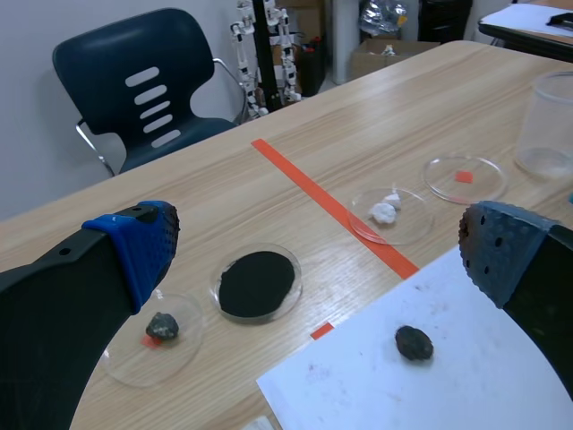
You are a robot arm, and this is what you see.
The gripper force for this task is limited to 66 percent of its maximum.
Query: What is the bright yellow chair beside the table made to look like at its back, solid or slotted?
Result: Slotted, but the chair is dark blue.
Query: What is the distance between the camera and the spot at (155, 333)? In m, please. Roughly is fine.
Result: 0.31 m
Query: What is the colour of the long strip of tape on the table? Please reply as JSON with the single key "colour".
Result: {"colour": "orange-red"}
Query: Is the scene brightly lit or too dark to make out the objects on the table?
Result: Brightly lit.
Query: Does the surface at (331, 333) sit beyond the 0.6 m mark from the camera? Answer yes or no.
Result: no
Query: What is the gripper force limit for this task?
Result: The gripper force is limited to 66 percent of its maximum.
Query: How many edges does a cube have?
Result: Twelve edges.
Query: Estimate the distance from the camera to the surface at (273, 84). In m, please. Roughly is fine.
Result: 2.09 m
